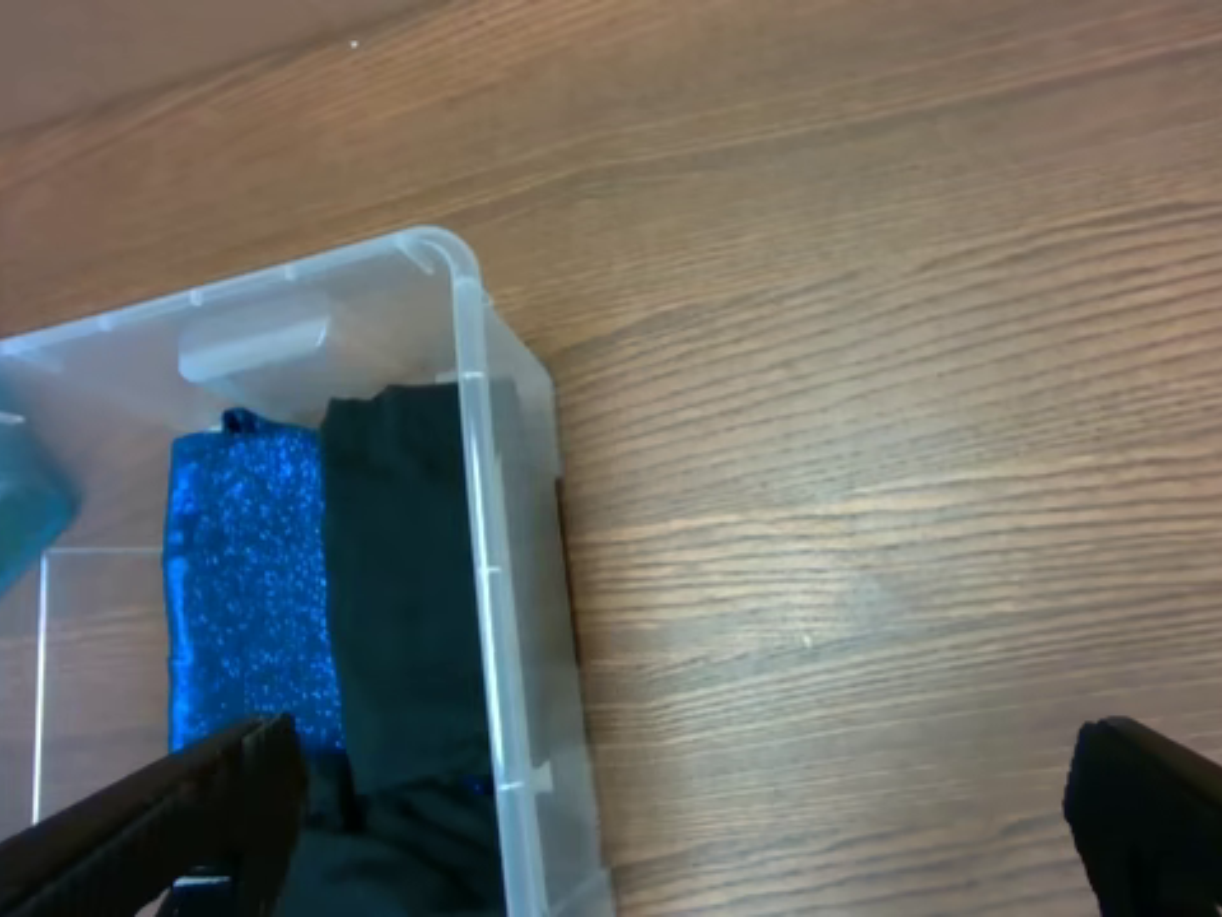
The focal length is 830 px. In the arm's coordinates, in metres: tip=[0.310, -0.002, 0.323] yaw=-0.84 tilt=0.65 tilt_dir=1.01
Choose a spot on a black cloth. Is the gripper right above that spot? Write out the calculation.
Black cloth: pixel (395, 857)
Spot straight below the gripper: (824, 649)
Error right in the image ~ -0.197 m
Error up in the image ~ -0.096 m
Image right, in the arm's axes = (cos(yaw), sin(yaw)) = (cos(-0.84), sin(-0.84)) = (0.667, -0.745)
Image up, in the arm's axes = (-sin(yaw), cos(yaw)) = (0.745, 0.667)
Move = error right * image right + error up * image up = -0.197 * (0.667, -0.745) + (-0.096) * (0.745, 0.667) = (-0.203, 0.083) m
Goal = tip + move = (0.310, -0.002) + (-0.203, 0.083) = (0.107, 0.081) m
Distance to move = sqrt((-0.203)**2 + 0.083**2) = 0.219 m
Lined up (within 0.02 m)? 0.219 >= 0.02, so no
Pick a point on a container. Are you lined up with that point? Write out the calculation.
Container: pixel (367, 317)
Spot straight below the gripper: (824, 649)
Error right in the image ~ -0.211 m
Error up in the image ~ 0.159 m
Image right, in the arm's axes = (cos(yaw), sin(yaw)) = (cos(-0.84), sin(-0.84)) = (0.667, -0.745)
Image up, in the arm's axes = (-sin(yaw), cos(yaw)) = (0.745, 0.667)
Move = error right * image right + error up * image up = -0.211 * (0.667, -0.745) + 0.159 * (0.745, 0.667) = (-0.022, 0.263) m
Goal = tip + move = (0.310, -0.002) + (-0.022, 0.263) = (0.288, 0.261) m
Distance to move = sqrt((-0.022)**2 + 0.263**2) = 0.264 m
Lined up (within 0.02 m)? 0.264 >= 0.02, so no
